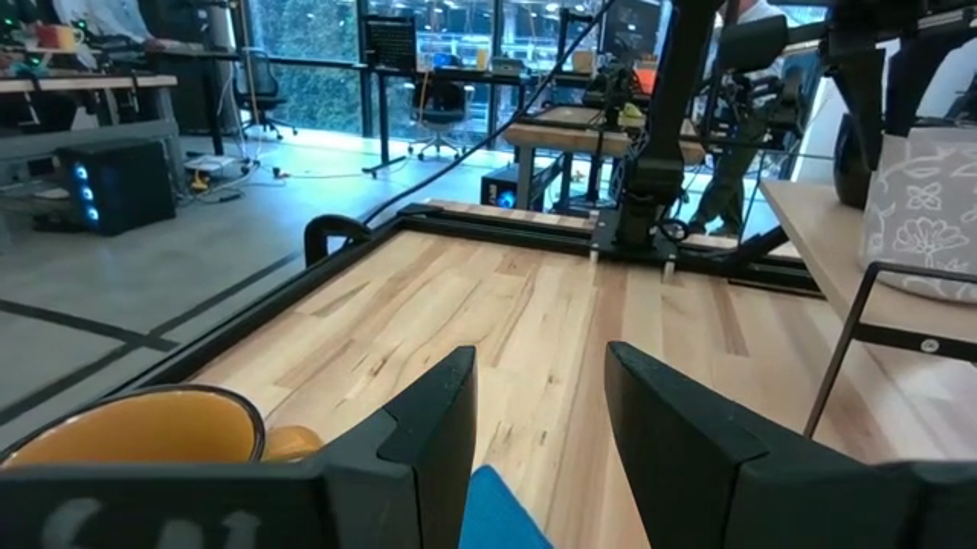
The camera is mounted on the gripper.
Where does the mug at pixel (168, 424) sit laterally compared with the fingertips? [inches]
That's 7.4 in to the left.
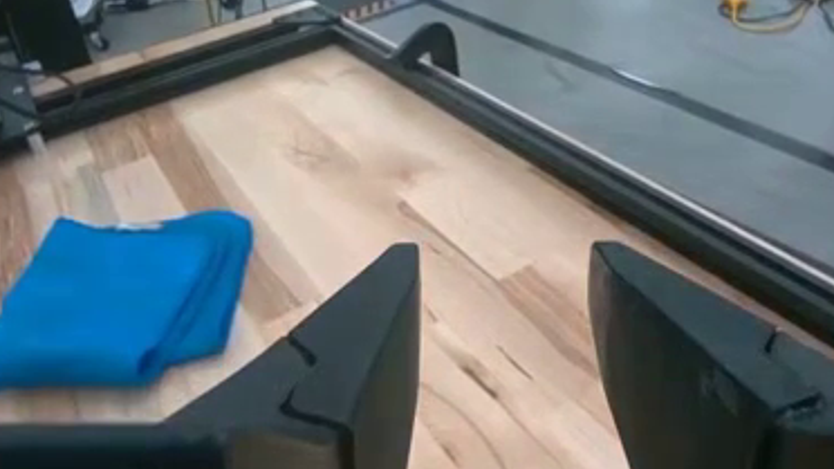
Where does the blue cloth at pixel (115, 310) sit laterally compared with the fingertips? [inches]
That's 7.8 in to the left.
